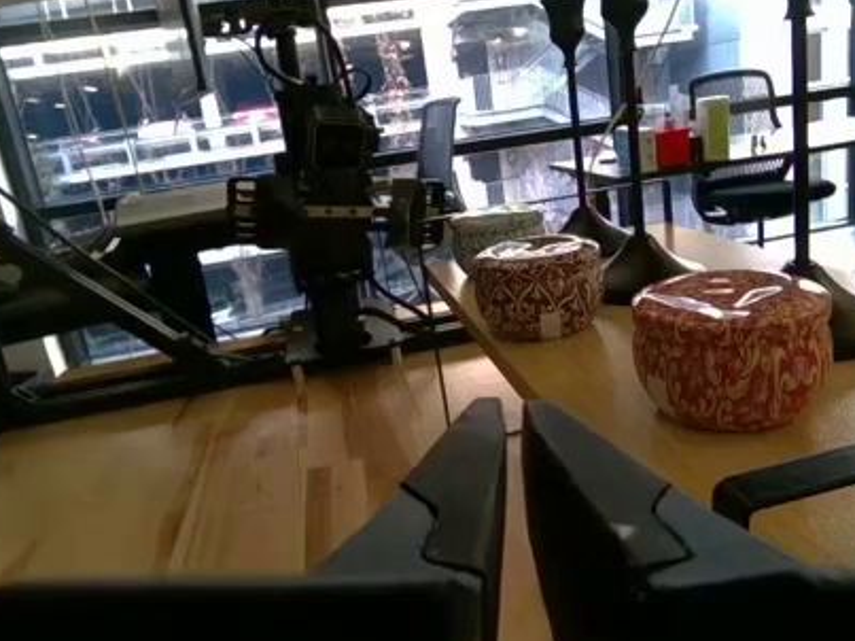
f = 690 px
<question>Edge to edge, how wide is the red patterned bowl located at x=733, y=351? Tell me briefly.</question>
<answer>It's about 6.2 centimetres across.</answer>
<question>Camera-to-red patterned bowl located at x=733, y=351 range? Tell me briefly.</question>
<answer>It's 21.0 centimetres away.</answer>
